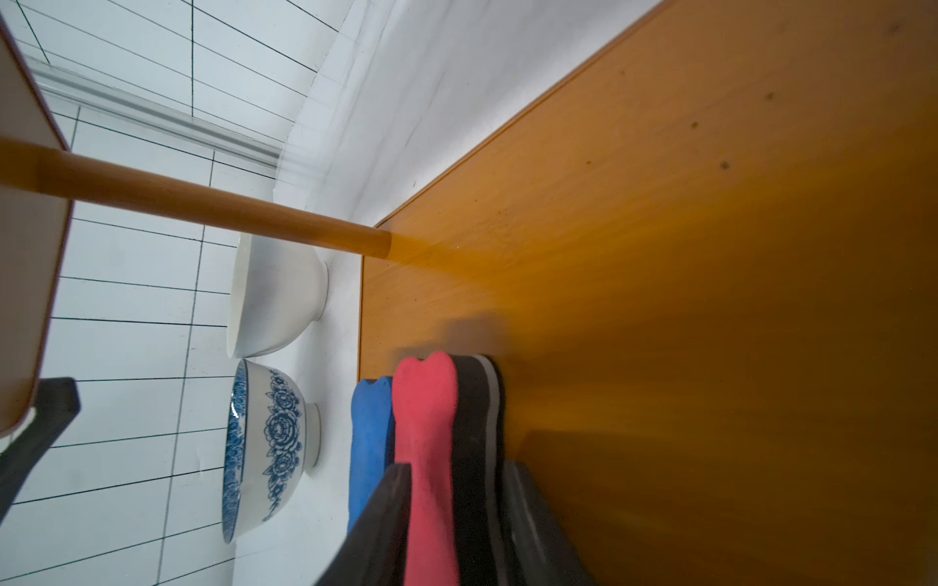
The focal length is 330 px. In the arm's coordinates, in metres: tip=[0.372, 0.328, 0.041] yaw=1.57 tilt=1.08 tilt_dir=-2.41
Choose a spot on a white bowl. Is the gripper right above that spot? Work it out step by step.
White bowl: at (276, 299)
Spot straight below the gripper: (459, 480)
Error right in the image ≈ -0.194 m
Error up in the image ≈ 0.083 m
Image right, in the arm's axes = (cos(yaw), sin(yaw)) = (cos(1.57), sin(1.57)) = (0.001, 1.000)
Image up, in the arm's axes = (-sin(yaw), cos(yaw)) = (-1.000, 0.001)
Move = error right × image right + error up × image up = -0.194 × (0.001, 1.000) + 0.083 × (-1.000, 0.001) = (-0.083, -0.194) m
Target = tip + move = (0.372, 0.328) + (-0.083, -0.194) = (0.289, 0.134) m
Distance to move = √((-0.083)² + (-0.194)²) = 0.211 m
Lined up (within 0.02 m)? 0.211 ≥ 0.02, so no
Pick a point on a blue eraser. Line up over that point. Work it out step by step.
Blue eraser: at (368, 441)
Spot straight below the gripper: (459, 480)
Error right in the image ≈ -0.051 m
Error up in the image ≈ 0.004 m
Image right, in the arm's axes = (cos(yaw), sin(yaw)) = (cos(1.57), sin(1.57)) = (0.001, 1.000)
Image up, in the arm's axes = (-sin(yaw), cos(yaw)) = (-1.000, 0.001)
Move = error right × image right + error up × image up = -0.051 × (0.001, 1.000) + 0.004 × (-1.000, 0.001) = (-0.004, -0.051) m
Target = tip + move = (0.372, 0.328) + (-0.004, -0.051) = (0.368, 0.277) m
Distance to move = √((-0.004)² + (-0.051)²) = 0.051 m
Lined up to begin with (within 0.02 m)? 0.051 ≥ 0.02, so no
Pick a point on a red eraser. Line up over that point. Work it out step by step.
Red eraser: at (426, 446)
Spot straight below the gripper: (459, 480)
Error right in the image ≈ 0.000 m
Error up in the image ≈ 0.010 m
Image right, in the arm's axes = (cos(yaw), sin(yaw)) = (cos(1.57), sin(1.57)) = (0.001, 1.000)
Image up, in the arm's axes = (-sin(yaw), cos(yaw)) = (-1.000, 0.001)
Move = error right × image right + error up × image up = 0.000 × (0.001, 1.000) + 0.010 × (-1.000, 0.001) = (-0.010, 0.000) m
Target = tip + move = (0.372, 0.328) + (-0.010, 0.000) = (0.362, 0.328) m
Distance to move = √((-0.010)² + 0.000²) = 0.010 m
Lined up to begin with (within 0.02 m)? 0.010 < 0.02, so yes
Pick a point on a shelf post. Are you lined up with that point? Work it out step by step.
Shelf post: at (203, 203)
Spot straight below the gripper: (459, 480)
Error right in the image ≈ -0.081 m
Error up in the image ≈ 0.093 m
Image right, in the arm's axes = (cos(yaw), sin(yaw)) = (cos(1.57), sin(1.57)) = (0.001, 1.000)
Image up, in the arm's axes = (-sin(yaw), cos(yaw)) = (-1.000, 0.001)
Move = error right × image right + error up × image up = -0.081 × (0.001, 1.000) + 0.093 × (-1.000, 0.001) = (-0.093, -0.081) m
Target = tip + move = (0.372, 0.328) + (-0.093, -0.081) = (0.279, 0.247) m
Distance to move = √((-0.093)² + (-0.081)²) = 0.123 m
Lined up (within 0.02 m)? 0.123 ≥ 0.02, so no
